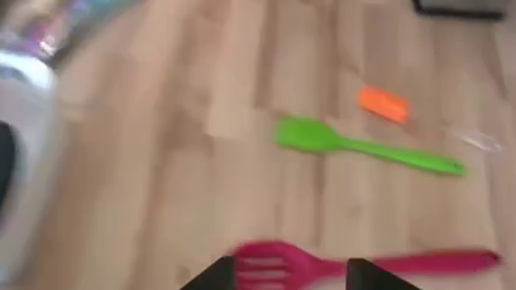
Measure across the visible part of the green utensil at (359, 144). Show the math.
Real size ≈ 20.5 cm
Opposite edges: (279, 128), (463, 165)
Apparent size = √((463 - 279)² + (165 - 128)²) = 188 px
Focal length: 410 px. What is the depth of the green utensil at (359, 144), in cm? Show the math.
Distance from the camera = focal length × real size / apparent size = 410 × 20.5 / 188 = 44.7 cm
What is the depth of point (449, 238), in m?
0.411
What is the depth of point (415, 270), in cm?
38.2
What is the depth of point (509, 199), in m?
0.435
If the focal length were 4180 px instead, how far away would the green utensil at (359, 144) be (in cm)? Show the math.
Distance from the camera = focal length × real size / apparent size = 4180 × 20.5 / 188 = 455.8 cm
